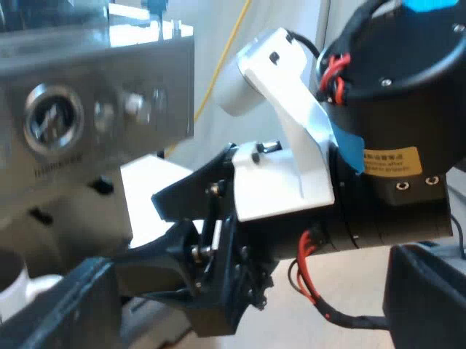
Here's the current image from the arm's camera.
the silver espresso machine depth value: 31.7 centimetres.
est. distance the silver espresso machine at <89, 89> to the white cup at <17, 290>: 16.9 centimetres.
